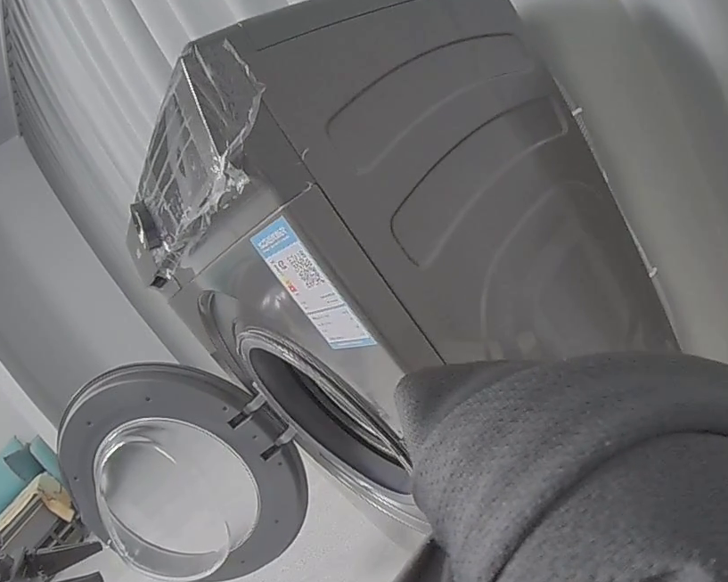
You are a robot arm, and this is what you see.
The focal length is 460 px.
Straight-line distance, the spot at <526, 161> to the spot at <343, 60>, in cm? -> 20.8 cm or so.
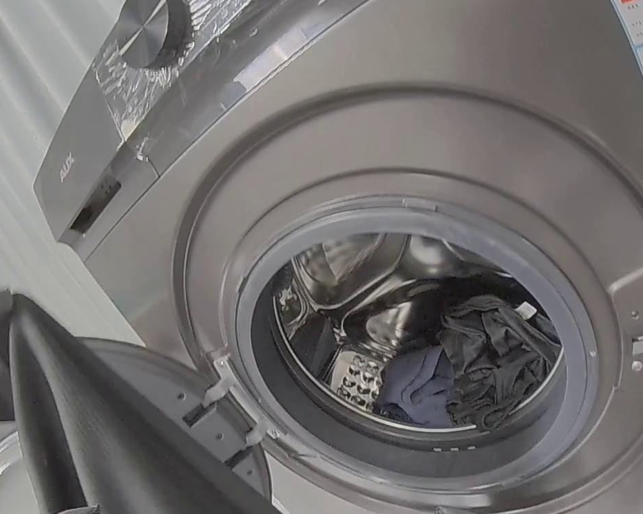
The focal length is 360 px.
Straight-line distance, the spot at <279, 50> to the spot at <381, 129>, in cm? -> 7.5 cm or so.
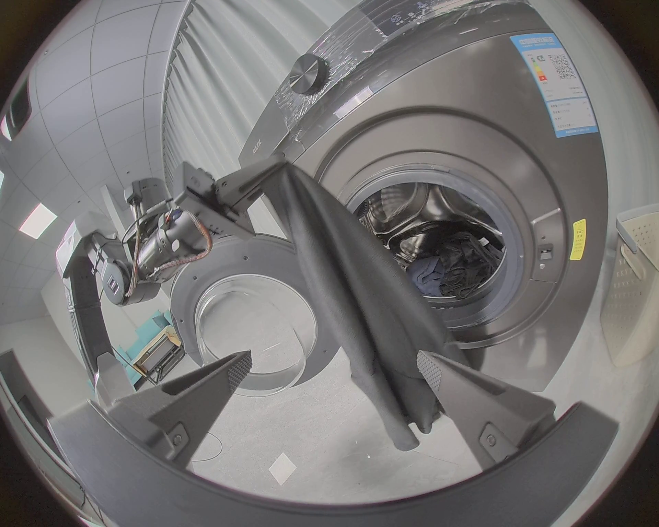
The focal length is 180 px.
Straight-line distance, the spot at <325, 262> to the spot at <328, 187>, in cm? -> 18.8 cm or so.
